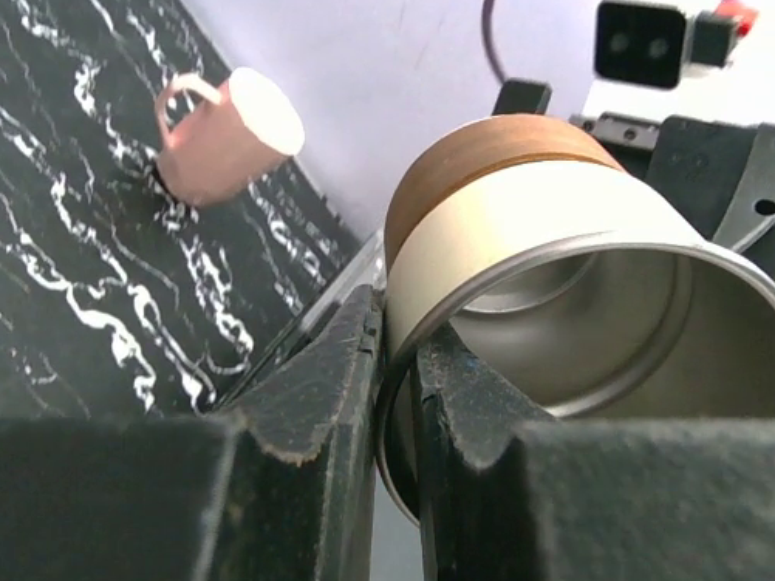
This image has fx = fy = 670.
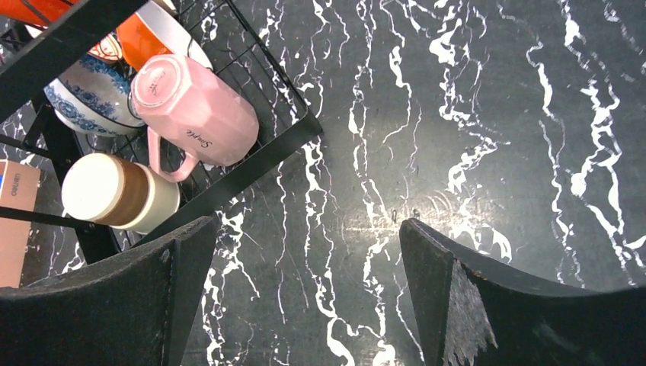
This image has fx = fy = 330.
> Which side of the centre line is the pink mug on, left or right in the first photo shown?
left
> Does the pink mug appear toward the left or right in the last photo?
left
